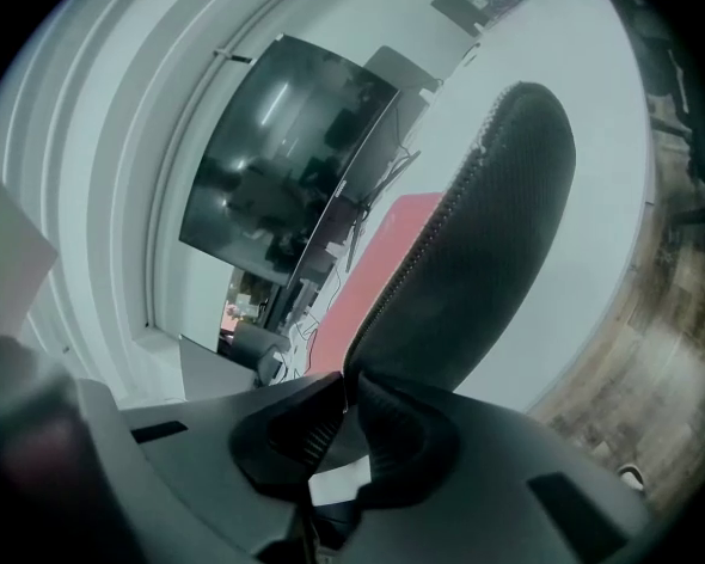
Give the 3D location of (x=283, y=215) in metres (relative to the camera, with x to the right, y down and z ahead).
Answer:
(-0.175, -0.169, 0.432)

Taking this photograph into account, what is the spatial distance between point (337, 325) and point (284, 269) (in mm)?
244

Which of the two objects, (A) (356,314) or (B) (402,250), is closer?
(B) (402,250)

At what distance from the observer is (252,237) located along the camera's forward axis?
0.44 m

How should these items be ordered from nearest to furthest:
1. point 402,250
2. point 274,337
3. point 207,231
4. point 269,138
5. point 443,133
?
1. point 402,250
2. point 443,133
3. point 269,138
4. point 207,231
5. point 274,337

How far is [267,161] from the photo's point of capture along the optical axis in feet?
1.21

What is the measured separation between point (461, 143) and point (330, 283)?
502mm

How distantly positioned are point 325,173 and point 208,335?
1.29 m

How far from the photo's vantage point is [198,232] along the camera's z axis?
403 mm

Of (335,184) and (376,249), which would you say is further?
(335,184)

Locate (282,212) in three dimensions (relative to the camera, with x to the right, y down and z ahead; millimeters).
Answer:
(-177, -178, 428)

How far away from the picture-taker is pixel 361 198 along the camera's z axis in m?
0.54

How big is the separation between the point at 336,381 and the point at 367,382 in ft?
0.06

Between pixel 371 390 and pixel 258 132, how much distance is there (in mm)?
539

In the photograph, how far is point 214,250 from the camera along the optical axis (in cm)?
43.1

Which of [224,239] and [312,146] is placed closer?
[312,146]

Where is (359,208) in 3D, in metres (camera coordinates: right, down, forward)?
(0.020, -0.226, 0.535)

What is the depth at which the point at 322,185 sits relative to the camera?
0.42m

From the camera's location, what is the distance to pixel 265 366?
2.657 feet

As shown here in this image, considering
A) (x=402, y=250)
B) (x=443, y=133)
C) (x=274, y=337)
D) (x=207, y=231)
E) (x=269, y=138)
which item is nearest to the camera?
(x=402, y=250)

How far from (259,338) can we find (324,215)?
0.61 metres

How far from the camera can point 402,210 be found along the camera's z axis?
0.31 meters

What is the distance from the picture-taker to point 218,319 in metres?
0.99
